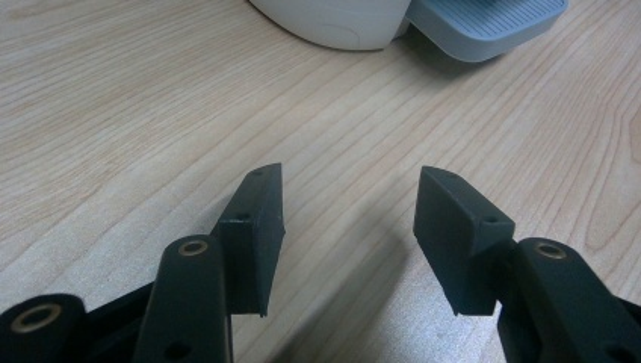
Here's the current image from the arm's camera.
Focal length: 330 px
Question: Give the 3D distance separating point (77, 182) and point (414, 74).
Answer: approximately 13.9 cm

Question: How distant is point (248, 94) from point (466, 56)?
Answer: approximately 8.7 cm

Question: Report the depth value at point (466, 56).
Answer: approximately 12.7 cm

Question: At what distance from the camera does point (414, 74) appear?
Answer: approximately 15.0 cm

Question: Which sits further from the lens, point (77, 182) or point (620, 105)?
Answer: point (620, 105)

